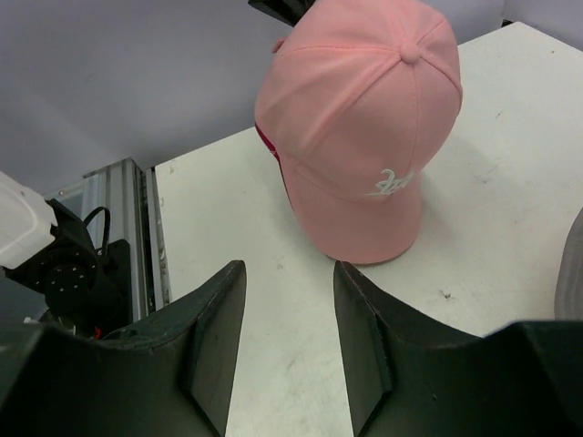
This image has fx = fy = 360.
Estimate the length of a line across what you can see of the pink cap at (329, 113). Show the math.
True size ≈ 15.6 cm
Edges: (260, 91), (438, 150)
Apparent size = √((438 − 260)² + (150 − 91)²) = 188 px
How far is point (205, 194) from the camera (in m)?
0.541
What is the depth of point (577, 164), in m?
0.428
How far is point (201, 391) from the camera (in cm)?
8.2
